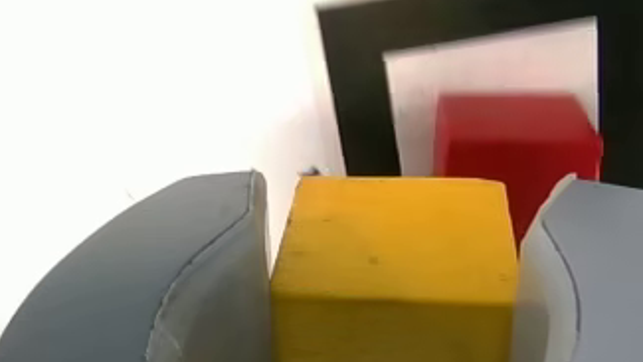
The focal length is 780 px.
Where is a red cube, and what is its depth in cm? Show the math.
Location: (523, 141)
Edges: (436, 167), (598, 167)
Size in the image = 598 - 436 = 162 px
Actual size ~ 4.2 cm
Depth = focal length * actual size / size in the image = 780 * 4.2 / 162 = 20.2 cm
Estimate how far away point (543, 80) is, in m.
0.232
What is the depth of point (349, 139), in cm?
25.1
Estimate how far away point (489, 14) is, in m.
0.225
